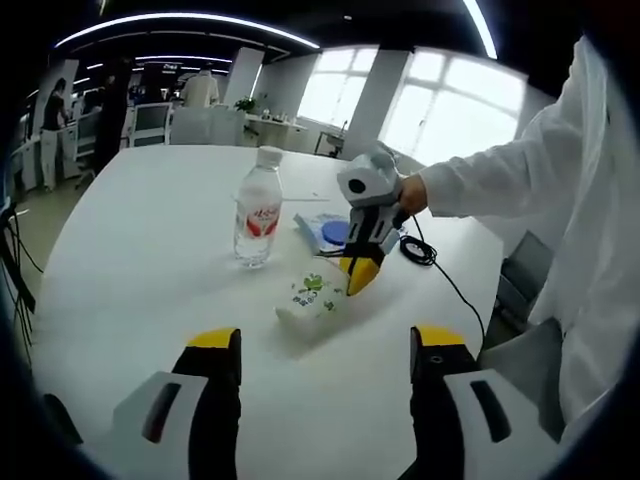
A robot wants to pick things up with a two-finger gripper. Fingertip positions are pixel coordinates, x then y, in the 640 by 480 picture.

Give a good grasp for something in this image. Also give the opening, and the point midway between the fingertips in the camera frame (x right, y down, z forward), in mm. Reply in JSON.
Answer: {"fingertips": [[292, 273], [350, 310]], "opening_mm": 83, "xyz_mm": [-7, 64, 248]}

